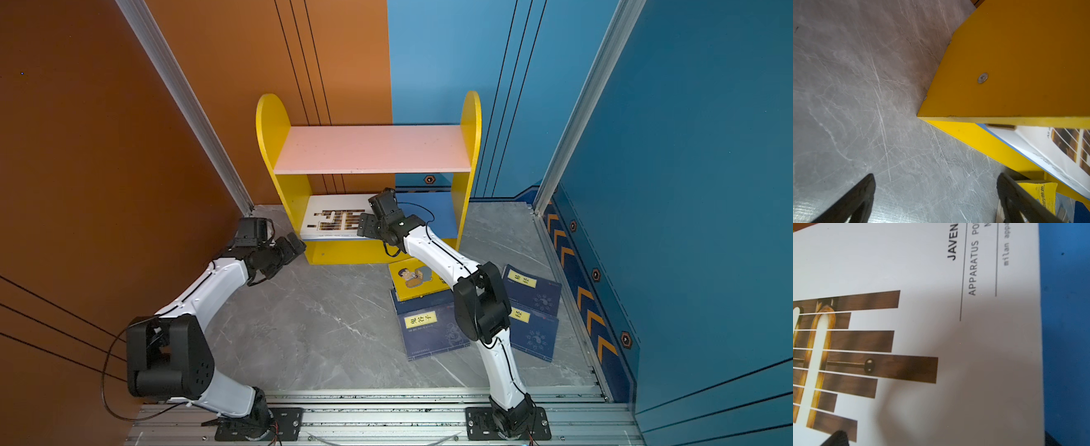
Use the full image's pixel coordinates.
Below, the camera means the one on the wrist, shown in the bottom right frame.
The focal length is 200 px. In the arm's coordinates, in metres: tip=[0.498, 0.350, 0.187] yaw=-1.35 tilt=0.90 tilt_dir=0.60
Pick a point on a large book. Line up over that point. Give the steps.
Large book: pixel (875, 259)
Going straight down, the gripper lands at: (936, 440)
Error right in the picture ~ -0.045 m
Error up in the picture ~ 0.104 m
Picture right, in the arm's axes = (cos(yaw), sin(yaw)) = (cos(-1.35), sin(-1.35)) = (0.219, -0.976)
Picture up, in the arm's axes = (-sin(yaw), cos(yaw)) = (0.976, 0.219)
Move = error right * picture right + error up * picture up = -0.045 * (0.219, -0.976) + 0.104 * (0.976, 0.219) = (0.092, 0.067) m
New position = tip + move = (0.498, 0.350) + (0.092, 0.067) = (0.590, 0.417) m
Length of the move = sqrt(0.092**2 + 0.067**2) = 0.114 m
Lined up before moving (within 0.02 m)? 0.114 >= 0.02, so no
